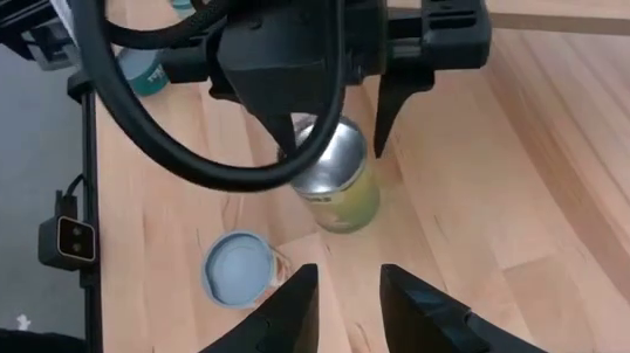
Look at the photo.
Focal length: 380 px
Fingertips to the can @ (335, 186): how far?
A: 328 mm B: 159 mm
B
